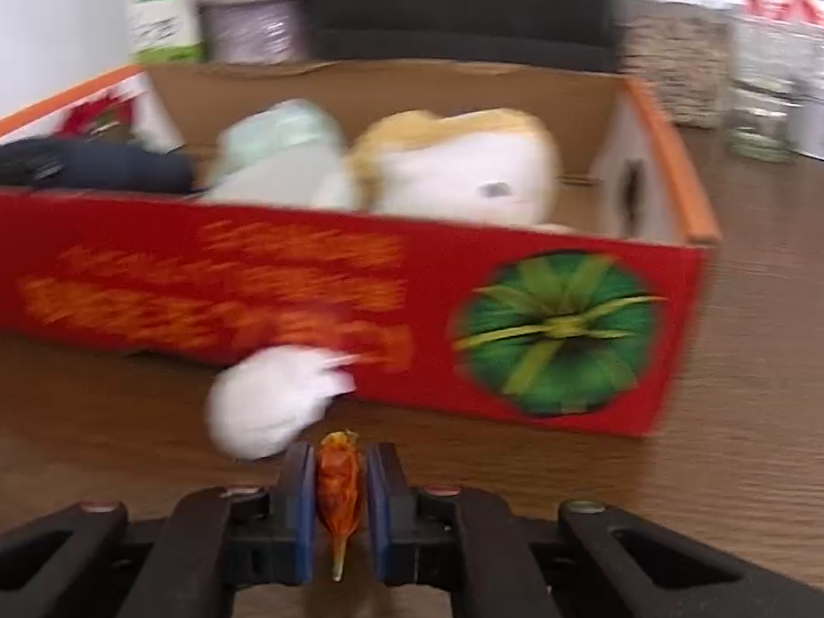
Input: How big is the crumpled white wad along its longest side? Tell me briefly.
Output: I'd put the crumpled white wad at 4.8 cm.
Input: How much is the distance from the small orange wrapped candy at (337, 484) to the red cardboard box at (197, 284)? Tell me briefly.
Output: I'd say 11.2 cm.
